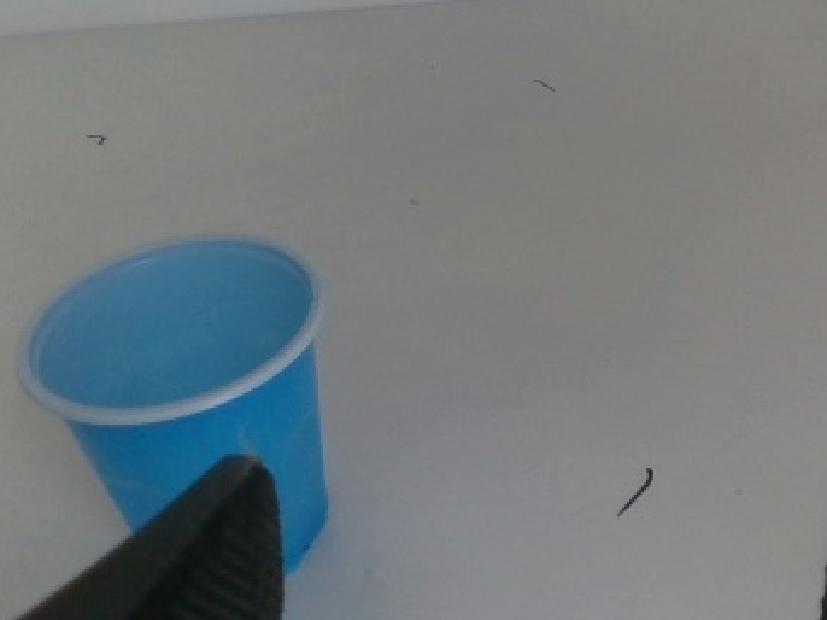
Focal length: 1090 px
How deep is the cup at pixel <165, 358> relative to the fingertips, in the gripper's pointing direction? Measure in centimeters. Depth-wise, along the approach, the cup at pixel <165, 358> lies in front of the fingers by 16.5 cm.
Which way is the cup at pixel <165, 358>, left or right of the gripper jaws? To reach the cup at pixel <165, 358>, the hand has to go left.
